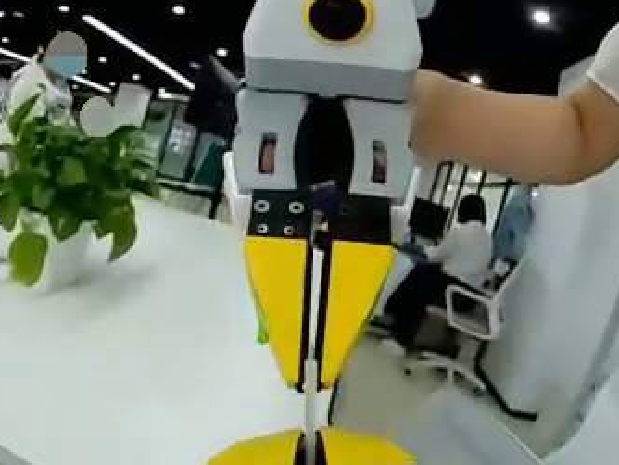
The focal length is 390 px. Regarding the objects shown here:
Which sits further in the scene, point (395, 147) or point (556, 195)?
point (556, 195)

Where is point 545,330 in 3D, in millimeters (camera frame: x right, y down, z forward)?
(1404, 560, 1958)

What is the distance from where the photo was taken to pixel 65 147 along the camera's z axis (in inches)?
20.85

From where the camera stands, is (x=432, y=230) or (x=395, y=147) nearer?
(x=395, y=147)

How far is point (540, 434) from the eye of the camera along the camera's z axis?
5.444ft

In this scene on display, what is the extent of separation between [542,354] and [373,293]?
7.674 ft

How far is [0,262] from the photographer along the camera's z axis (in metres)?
0.560

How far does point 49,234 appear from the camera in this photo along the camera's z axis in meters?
0.516

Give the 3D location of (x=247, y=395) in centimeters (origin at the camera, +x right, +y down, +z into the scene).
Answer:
(-7.9, 20.5, 45.8)

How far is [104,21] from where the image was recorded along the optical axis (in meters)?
4.052

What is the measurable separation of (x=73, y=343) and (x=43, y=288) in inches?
6.84

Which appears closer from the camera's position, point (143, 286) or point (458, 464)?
point (458, 464)

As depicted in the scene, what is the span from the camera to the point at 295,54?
153 mm

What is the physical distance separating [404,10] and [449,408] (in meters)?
0.288

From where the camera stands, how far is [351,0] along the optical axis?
132 millimetres

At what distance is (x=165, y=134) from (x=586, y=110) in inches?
211.31

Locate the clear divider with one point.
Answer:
(312, 412)

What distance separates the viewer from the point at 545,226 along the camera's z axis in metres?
2.292
